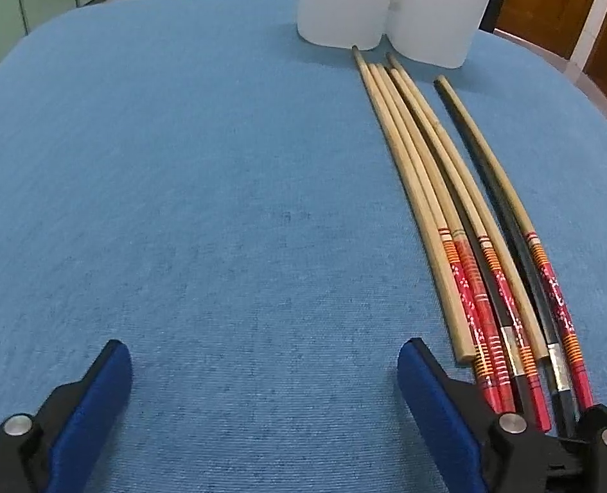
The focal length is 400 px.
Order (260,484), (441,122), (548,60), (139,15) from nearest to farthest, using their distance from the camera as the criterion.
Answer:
(260,484), (441,122), (139,15), (548,60)

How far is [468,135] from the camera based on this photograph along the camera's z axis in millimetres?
218

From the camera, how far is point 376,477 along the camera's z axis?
0.335 ft

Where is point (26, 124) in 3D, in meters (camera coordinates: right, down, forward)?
(-0.155, -0.069, 0.175)

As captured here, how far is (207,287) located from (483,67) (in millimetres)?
316

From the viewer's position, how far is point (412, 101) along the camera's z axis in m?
0.225

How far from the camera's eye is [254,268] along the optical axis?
0.141 meters

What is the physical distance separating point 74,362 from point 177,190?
0.082 metres

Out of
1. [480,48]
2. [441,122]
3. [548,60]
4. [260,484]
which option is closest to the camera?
[260,484]

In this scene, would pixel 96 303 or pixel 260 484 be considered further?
pixel 96 303

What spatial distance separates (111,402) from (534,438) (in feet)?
0.341

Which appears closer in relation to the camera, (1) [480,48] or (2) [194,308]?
(2) [194,308]

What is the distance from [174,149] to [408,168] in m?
0.112

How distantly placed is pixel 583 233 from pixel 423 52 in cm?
18.1

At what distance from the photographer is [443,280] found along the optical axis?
0.146m

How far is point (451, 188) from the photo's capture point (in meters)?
0.184

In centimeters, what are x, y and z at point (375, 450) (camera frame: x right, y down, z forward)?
(2.3, 6.2, 10.8)

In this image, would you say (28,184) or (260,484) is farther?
(28,184)

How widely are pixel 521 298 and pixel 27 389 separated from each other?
0.185 metres

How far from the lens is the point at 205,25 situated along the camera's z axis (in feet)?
0.901

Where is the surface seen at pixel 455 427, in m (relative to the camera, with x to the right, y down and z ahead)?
(0.035, 0.041, 0.079)

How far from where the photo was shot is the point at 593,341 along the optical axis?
143 mm

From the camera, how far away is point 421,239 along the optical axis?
163mm
